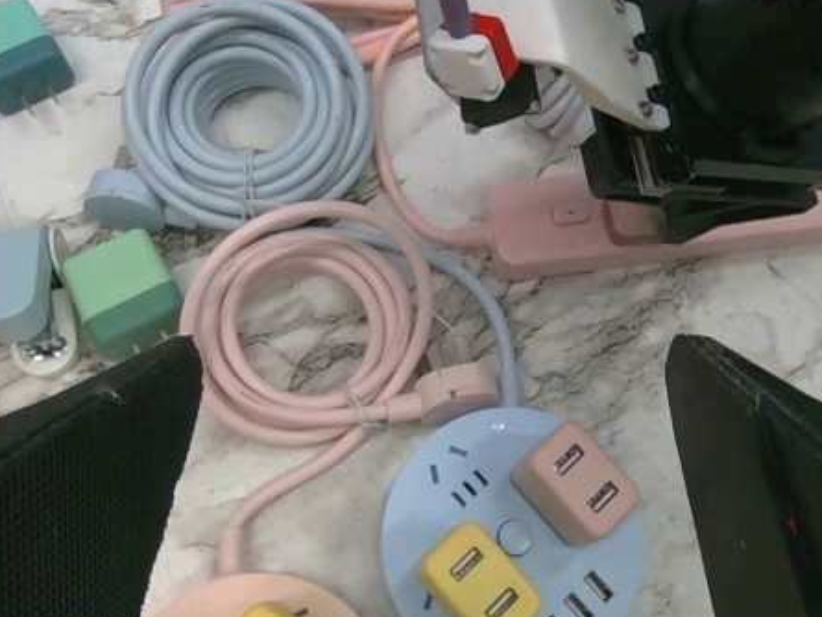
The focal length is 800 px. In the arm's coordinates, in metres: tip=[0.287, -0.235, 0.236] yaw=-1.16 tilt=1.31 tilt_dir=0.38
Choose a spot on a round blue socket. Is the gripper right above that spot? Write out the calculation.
Round blue socket: pixel (451, 488)
Spot straight below the gripper: (392, 501)
Error right in the image ≈ 0.024 m
Error up in the image ≈ 0.005 m
Image right, in the arm's axes = (cos(yaw), sin(yaw)) = (cos(-1.16), sin(-1.16)) = (0.399, -0.917)
Image up, in the arm's axes = (-sin(yaw), cos(yaw)) = (0.917, 0.399)
Move = error right · image right + error up · image up = 0.024 · (0.399, -0.917) + 0.005 · (0.917, 0.399) = (0.014, -0.020) m
New position = tip + move = (0.287, -0.235) + (0.014, -0.020) = (0.301, -0.255) m
Distance to move = √(0.014² + (-0.020)²) = 0.024 m
Lined up (within 0.02 m)? 0.024 ≥ 0.02, so no
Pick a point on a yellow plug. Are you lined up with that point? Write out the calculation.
Yellow plug: pixel (468, 571)
Spot straight below the gripper: (392, 501)
Error right in the image ≈ 0.025 m
Error up in the image ≈ -0.030 m
Image right, in the arm's axes = (cos(yaw), sin(yaw)) = (cos(-1.16), sin(-1.16)) = (0.399, -0.917)
Image up, in the arm's axes = (-sin(yaw), cos(yaw)) = (0.917, 0.399)
Move = error right · image right + error up · image up = 0.025 · (0.399, -0.917) + (-0.030) · (0.917, 0.399) = (-0.018, -0.035) m
New position = tip + move = (0.287, -0.235) + (-0.018, -0.035) = (0.269, -0.270) m
Distance to move = √((-0.018)² + (-0.035)²) = 0.039 m
Lined up (within 0.02 m)? 0.039 ≥ 0.02, so no
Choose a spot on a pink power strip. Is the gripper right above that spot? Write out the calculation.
Pink power strip: pixel (566, 233)
Spot straight below the gripper: (392, 501)
Error right in the image ≈ 0.078 m
Error up in the image ≈ 0.124 m
Image right, in the arm's axes = (cos(yaw), sin(yaw)) = (cos(-1.16), sin(-1.16)) = (0.399, -0.917)
Image up, in the arm's axes = (-sin(yaw), cos(yaw)) = (0.917, 0.399)
Move = error right · image right + error up · image up = 0.078 · (0.399, -0.917) + 0.124 · (0.917, 0.399) = (0.145, -0.022) m
New position = tip + move = (0.287, -0.235) + (0.145, -0.022) = (0.432, -0.257) m
Distance to move = √(0.145² + (-0.022)²) = 0.147 m
Lined up (within 0.02 m)? 0.147 ≥ 0.02, so no
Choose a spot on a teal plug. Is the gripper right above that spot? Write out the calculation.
Teal plug: pixel (6, 45)
Spot straight below the gripper: (392, 501)
Error right in the image ≈ -0.196 m
Error up in the image ≈ 0.209 m
Image right, in the arm's axes = (cos(yaw), sin(yaw)) = (cos(-1.16), sin(-1.16)) = (0.399, -0.917)
Image up, in the arm's axes = (-sin(yaw), cos(yaw)) = (0.917, 0.399)
Move = error right · image right + error up · image up = -0.196 · (0.399, -0.917) + 0.209 · (0.917, 0.399) = (0.113, 0.263) m
New position = tip + move = (0.287, -0.235) + (0.113, 0.263) = (0.400, 0.028) m
Distance to move = √(0.113² + 0.263²) = 0.286 m
Lined up (within 0.02 m)? 0.286 ≥ 0.02, so no
